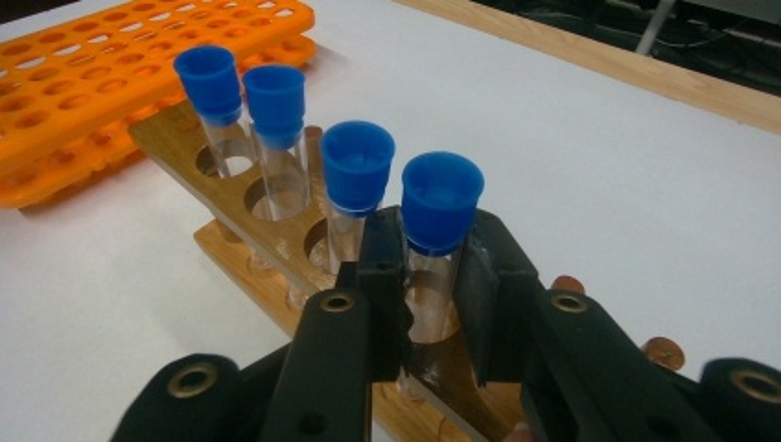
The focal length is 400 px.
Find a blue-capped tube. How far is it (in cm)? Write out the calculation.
Location: (205, 65)
Edge pixels: (197, 46), (247, 169)
Apparent size = sqrt((247 - 197)**2 + (169 - 46)**2) = 133 px
Physical size ~ 4.1 cm
Depth = focal length * physical size / apparent size = 400 * 4.1 / 133 = 12.3 cm
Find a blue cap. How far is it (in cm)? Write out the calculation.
Location: (442, 181)
Edge pixels: (442, 153), (442, 255)
Apparent size = 255 - 153 = 102 px
Physical size ~ 1.8 cm
Depth = focal length * physical size / apparent size = 400 * 1.8 / 102 = 7.1 cm
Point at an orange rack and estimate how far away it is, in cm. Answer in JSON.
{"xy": [87, 76], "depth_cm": 25.6}
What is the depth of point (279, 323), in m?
0.188
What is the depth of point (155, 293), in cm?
20.7
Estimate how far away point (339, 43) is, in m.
0.371
